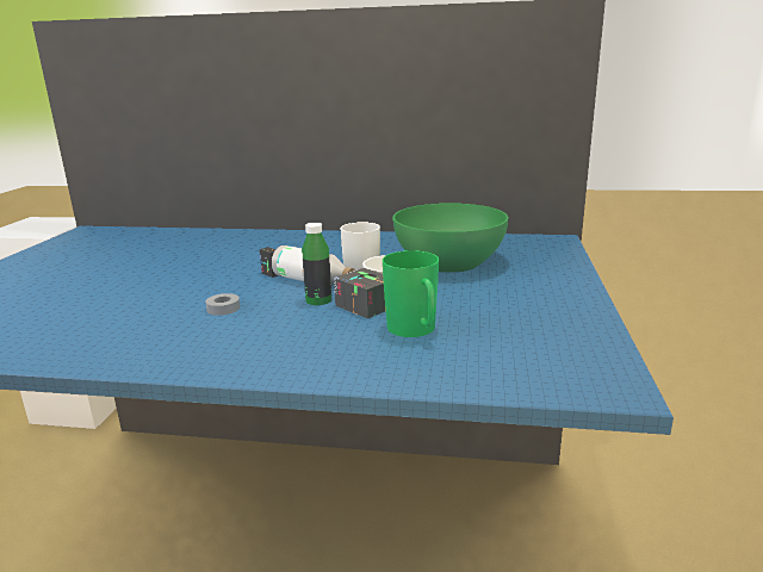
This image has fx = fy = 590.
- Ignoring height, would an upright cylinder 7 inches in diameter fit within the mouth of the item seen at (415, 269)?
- no
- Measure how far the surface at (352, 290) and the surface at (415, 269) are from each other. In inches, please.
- 7 inches
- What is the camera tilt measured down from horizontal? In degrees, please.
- 21°
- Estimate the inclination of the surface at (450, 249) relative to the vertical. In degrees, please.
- 20°
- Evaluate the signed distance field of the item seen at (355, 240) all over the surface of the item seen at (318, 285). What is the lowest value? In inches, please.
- 5 inches
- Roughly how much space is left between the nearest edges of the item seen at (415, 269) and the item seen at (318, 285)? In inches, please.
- 6 inches
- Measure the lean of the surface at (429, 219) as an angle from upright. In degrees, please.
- 17°
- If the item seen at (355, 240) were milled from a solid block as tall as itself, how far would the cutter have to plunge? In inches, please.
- 4 inches
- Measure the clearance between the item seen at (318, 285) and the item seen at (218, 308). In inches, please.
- 5 inches
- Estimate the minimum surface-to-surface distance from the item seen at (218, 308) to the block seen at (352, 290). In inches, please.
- 7 inches
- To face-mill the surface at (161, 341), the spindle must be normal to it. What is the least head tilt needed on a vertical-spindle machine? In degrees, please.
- 0°
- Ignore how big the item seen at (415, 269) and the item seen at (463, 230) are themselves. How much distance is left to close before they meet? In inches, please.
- 7 inches
